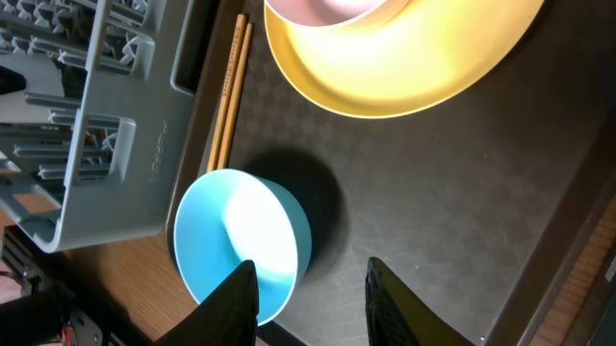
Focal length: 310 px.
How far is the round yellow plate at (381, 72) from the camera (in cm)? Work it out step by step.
Actual span ≈ 15.0 cm
Edge pixels: (278, 62), (505, 55)
Span in pixels = √((505 - 278)² + (62 - 55)²) = 227 px
Distance from the camera = focal length × actual span / span in pixels = 310 × 15.0 / 227 = 20.5 cm
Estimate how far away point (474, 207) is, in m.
0.199
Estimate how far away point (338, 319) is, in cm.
24.8
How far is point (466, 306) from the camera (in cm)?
20.4
